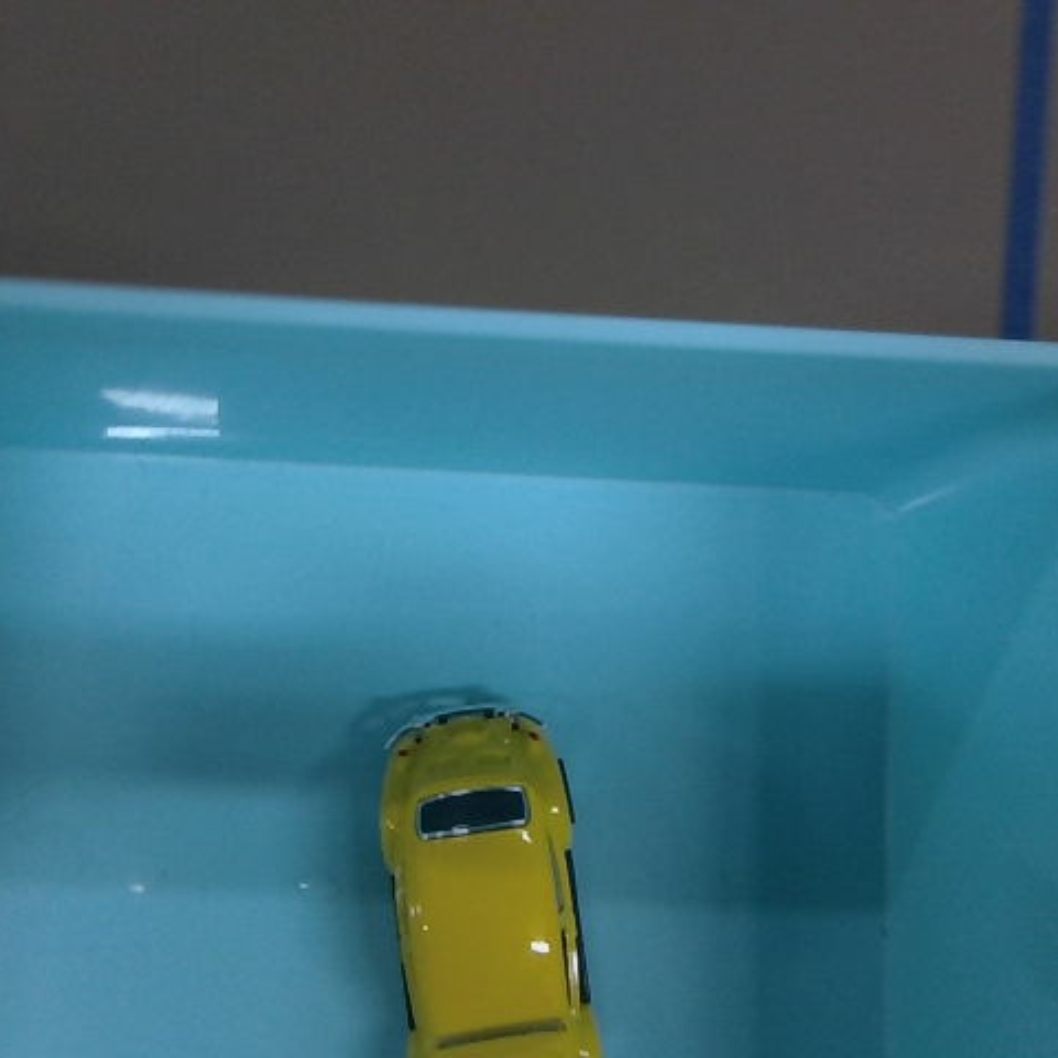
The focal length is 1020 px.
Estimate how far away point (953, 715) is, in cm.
27.8
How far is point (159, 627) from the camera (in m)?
0.29
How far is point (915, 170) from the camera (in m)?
0.32
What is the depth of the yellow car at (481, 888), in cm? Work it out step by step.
Actual size ≈ 4.5 cm
Opposite edges: (395, 899), (575, 878)
Size in the image = sqrt((575 - 395)^2 + (899 - 878)^2) = 181 px
Distance = focal length * actual size / size in the image = 1020 * 4.5 / 181 = 25.4 cm
